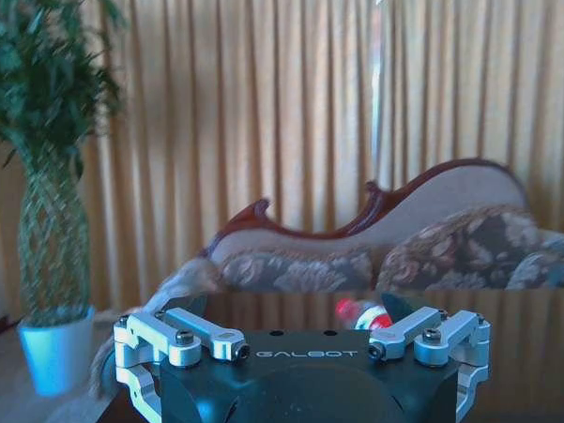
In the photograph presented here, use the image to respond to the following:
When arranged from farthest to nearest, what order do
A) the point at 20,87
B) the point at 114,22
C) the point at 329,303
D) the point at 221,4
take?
1. the point at 221,4
2. the point at 114,22
3. the point at 20,87
4. the point at 329,303

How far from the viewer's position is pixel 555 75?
2.391m

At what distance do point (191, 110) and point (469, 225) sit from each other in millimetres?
1738

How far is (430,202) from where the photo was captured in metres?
1.856

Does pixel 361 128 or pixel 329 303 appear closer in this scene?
pixel 329 303

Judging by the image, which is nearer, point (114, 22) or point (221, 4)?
point (114, 22)

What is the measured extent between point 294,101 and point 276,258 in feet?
3.747

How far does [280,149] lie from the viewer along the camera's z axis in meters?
2.395

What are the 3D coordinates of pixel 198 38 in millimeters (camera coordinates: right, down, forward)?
(-526, -1087, 2310)

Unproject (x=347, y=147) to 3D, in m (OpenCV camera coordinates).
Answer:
(0.419, -0.409, 2.375)

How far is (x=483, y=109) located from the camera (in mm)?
2413

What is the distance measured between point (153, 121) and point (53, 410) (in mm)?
1661

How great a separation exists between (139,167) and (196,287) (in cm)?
123.7

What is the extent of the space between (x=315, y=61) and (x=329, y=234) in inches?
45.09

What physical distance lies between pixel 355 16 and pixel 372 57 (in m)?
0.272

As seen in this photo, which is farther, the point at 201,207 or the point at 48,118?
the point at 201,207

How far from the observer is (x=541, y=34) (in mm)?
2360

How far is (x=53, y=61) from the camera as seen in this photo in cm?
159.0

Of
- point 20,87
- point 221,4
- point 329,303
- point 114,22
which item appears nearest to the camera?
point 329,303

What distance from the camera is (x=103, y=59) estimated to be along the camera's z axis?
2.295 meters

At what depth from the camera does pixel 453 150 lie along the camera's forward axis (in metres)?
2.443

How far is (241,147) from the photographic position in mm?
2397

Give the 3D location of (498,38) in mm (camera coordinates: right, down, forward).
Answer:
(1379, -1100, 2358)
